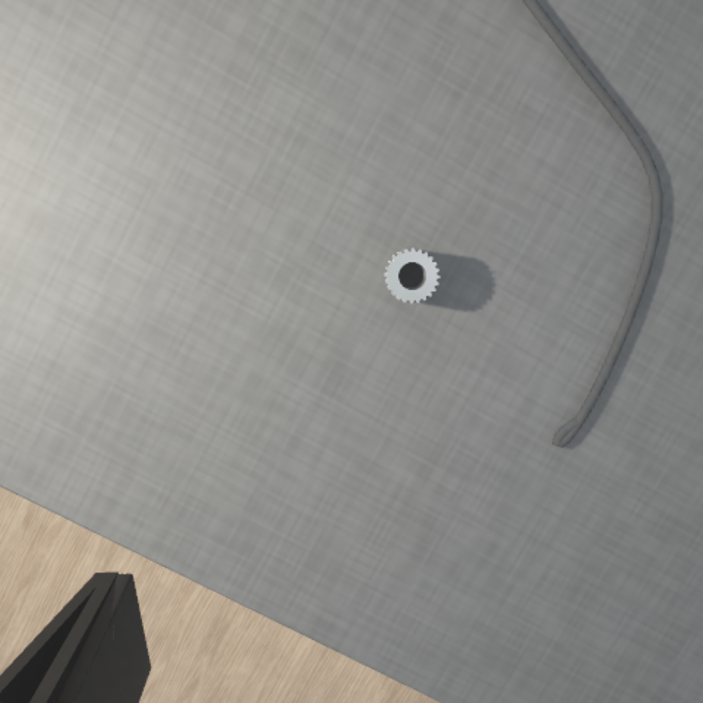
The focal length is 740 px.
[INFO] hand-cam up/down offset from the gripper axis to the surface at [661, 145]: 1.5 centimeters up
[INFO] remaining stroke from the jaw tips to the gear: 25.8 centimeters
[INFO] the surface at [555, 566] lateral side vs the fingertips: right
[INFO] the surface at [661, 145] z-depth: 36.8 centimeters
[INFO] the surface at [661, 145] left or right of hand: right
[INFO] fingertips to the surface at [445, 406] along approach axis: 26.1 centimeters
